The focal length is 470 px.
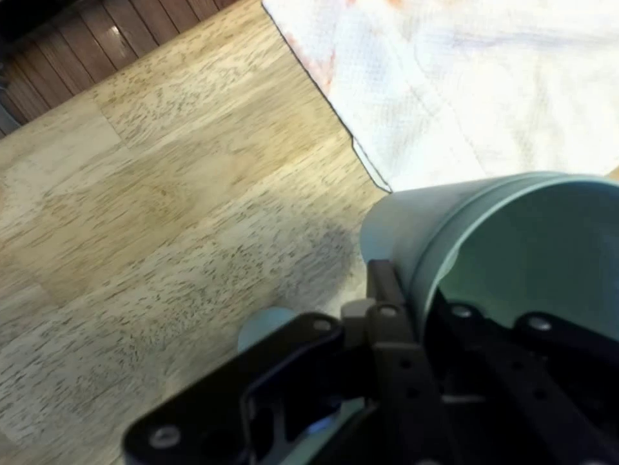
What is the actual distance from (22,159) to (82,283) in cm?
8.8

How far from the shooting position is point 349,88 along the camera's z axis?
1.141 ft

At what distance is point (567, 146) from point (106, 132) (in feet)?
1.209

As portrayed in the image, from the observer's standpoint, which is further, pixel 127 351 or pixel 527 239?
pixel 127 351

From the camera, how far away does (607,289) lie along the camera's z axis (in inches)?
7.25

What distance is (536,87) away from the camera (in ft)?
1.275

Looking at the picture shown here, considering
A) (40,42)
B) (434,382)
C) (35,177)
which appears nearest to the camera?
(434,382)

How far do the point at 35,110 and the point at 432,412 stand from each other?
1.253 m

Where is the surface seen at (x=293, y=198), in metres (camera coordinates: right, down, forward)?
(-0.012, -0.025, 0.353)

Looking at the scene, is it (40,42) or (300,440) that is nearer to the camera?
(300,440)

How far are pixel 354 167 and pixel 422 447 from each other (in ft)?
0.987

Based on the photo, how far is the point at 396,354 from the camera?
101mm

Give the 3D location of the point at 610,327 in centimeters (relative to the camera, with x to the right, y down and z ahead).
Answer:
(11.8, 3.7, 18.4)

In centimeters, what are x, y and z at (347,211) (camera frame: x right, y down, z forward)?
(3.0, -1.6, 36.7)

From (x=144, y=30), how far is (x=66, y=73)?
0.208 metres

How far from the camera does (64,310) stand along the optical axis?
32.3 centimetres

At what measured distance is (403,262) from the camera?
6.42 inches

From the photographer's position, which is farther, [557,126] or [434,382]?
[557,126]

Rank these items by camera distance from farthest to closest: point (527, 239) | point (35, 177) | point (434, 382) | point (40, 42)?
point (40, 42) → point (35, 177) → point (527, 239) → point (434, 382)

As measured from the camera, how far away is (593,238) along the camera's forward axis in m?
0.184

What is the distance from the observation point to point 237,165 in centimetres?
33.7

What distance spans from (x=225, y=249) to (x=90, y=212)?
3.66 inches

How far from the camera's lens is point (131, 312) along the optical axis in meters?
0.336
